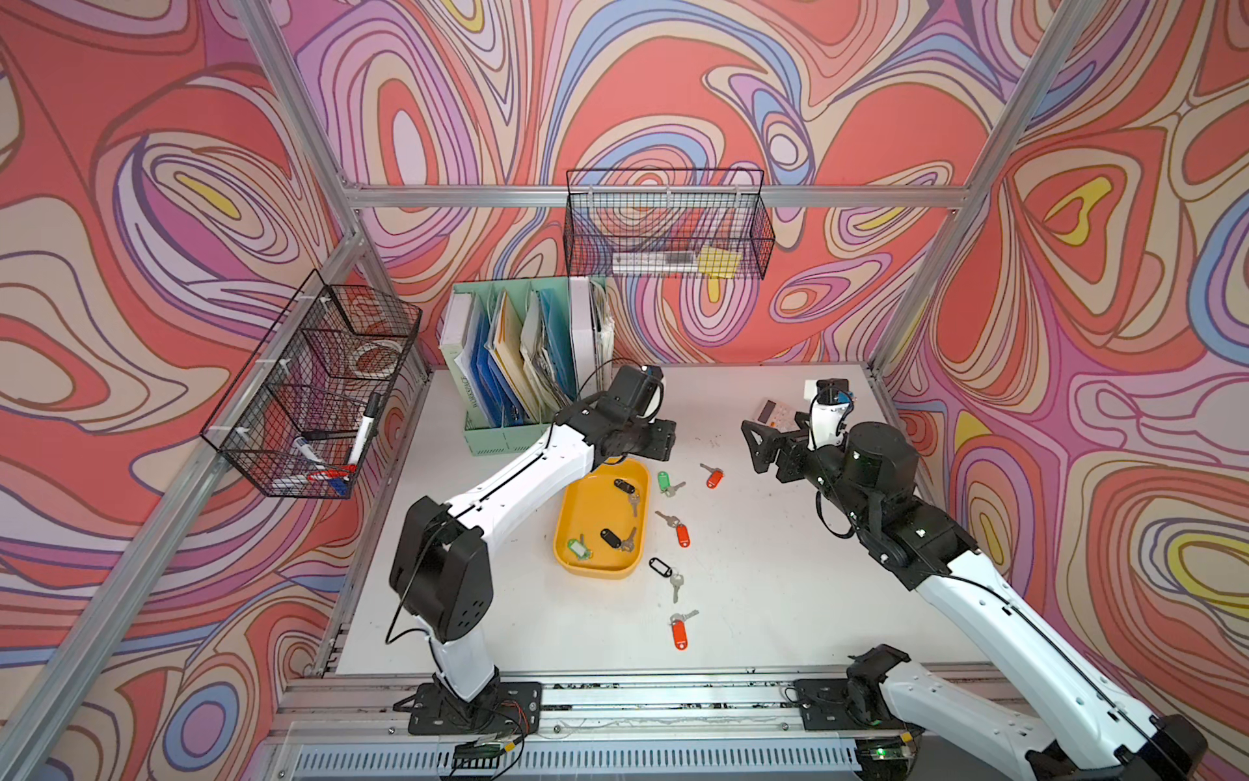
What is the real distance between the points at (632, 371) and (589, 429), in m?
0.110
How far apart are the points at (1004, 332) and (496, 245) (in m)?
0.986
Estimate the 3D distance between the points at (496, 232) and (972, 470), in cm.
107.4
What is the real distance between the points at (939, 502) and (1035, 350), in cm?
38.9
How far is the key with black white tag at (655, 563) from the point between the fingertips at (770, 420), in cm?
36.7
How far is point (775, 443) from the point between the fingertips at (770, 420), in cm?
10.1
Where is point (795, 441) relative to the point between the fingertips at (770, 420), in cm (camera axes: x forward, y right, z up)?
-10.4, 0.1, -2.5
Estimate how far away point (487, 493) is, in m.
0.498
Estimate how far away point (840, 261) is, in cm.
105.0
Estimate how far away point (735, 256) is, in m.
0.920
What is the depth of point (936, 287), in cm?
104.3
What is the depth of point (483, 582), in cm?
47.1
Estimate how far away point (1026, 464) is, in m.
0.798
